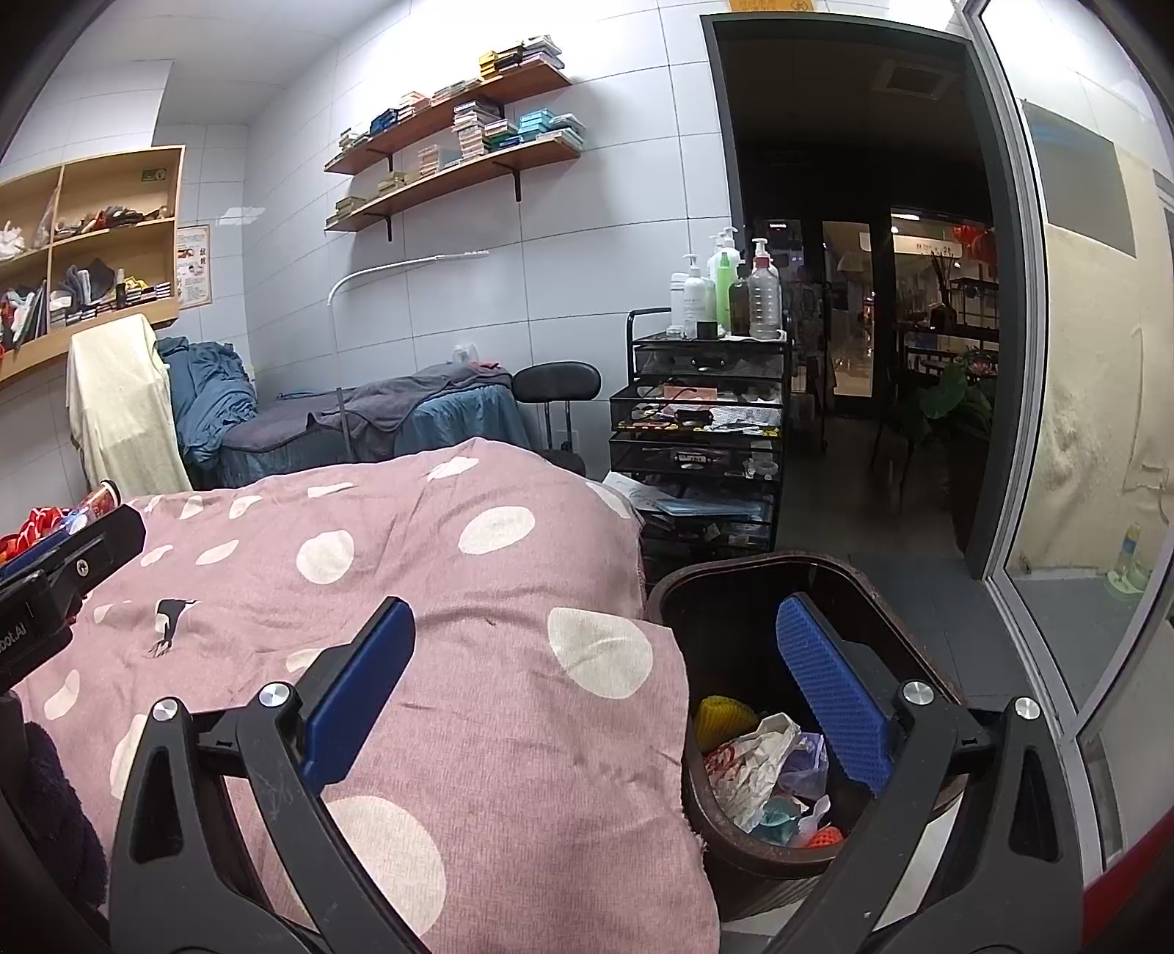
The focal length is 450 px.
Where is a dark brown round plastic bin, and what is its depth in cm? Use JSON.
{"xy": [719, 610], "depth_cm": 42.4}
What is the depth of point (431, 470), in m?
0.542
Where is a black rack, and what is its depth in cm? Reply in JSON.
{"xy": [670, 442], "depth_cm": 84.1}
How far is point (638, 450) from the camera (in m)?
0.878
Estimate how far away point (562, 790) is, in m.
0.164
